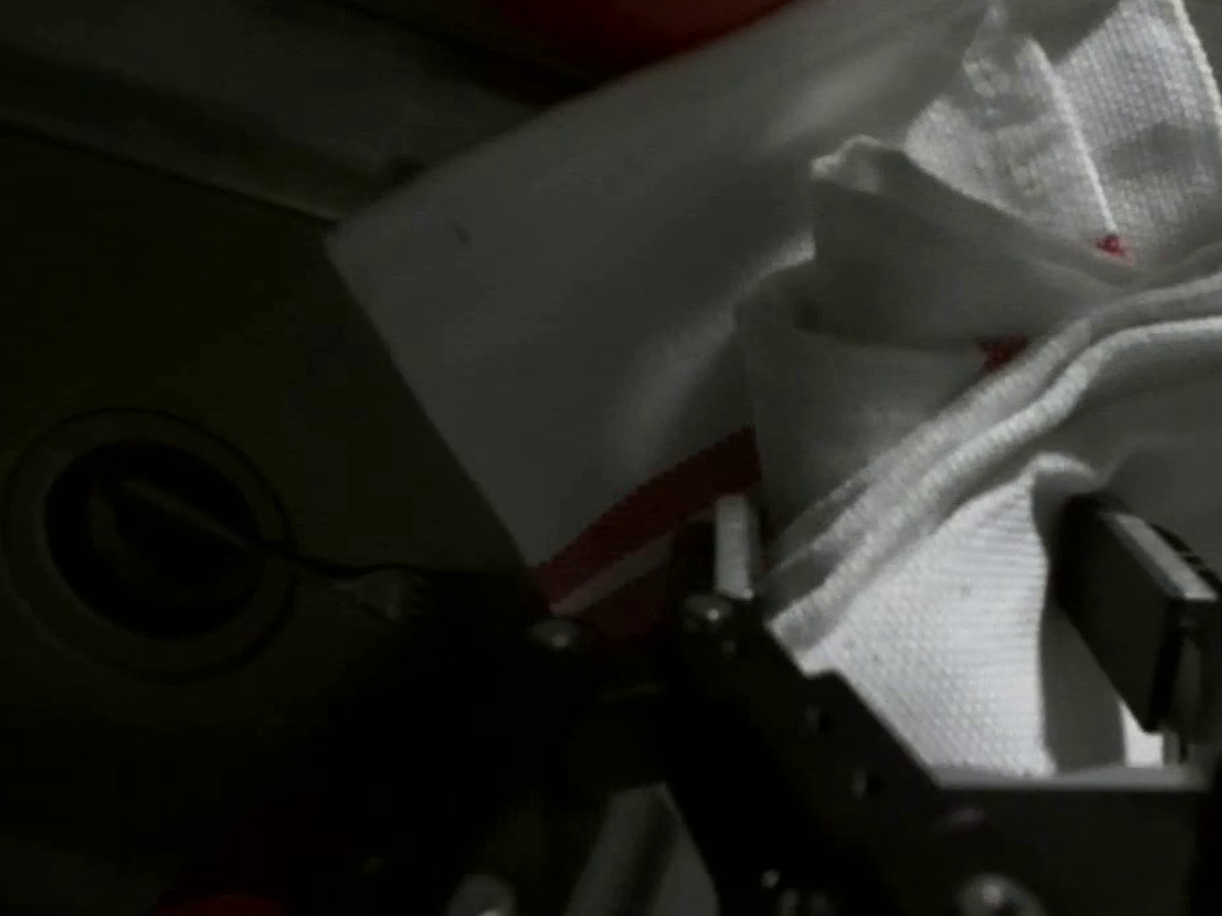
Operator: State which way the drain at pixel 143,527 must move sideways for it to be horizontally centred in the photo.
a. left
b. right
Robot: b. right
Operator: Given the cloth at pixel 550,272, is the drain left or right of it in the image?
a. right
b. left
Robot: b. left
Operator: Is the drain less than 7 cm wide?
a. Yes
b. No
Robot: b. No
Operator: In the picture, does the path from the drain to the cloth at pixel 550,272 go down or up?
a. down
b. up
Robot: b. up
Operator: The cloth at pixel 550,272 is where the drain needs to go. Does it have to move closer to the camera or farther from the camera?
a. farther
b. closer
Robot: b. closer
